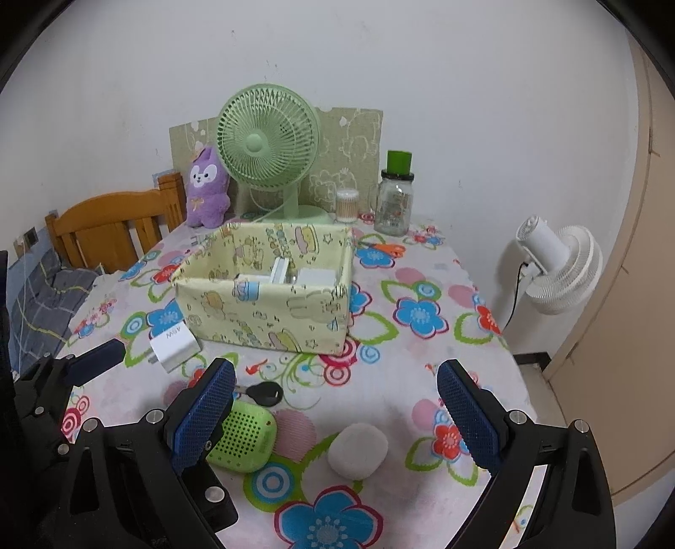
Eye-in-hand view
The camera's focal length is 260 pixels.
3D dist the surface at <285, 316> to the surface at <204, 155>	57.1 cm
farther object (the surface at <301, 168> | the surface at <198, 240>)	the surface at <198, 240>
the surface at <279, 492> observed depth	16.9 cm
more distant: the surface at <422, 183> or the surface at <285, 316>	the surface at <422, 183>
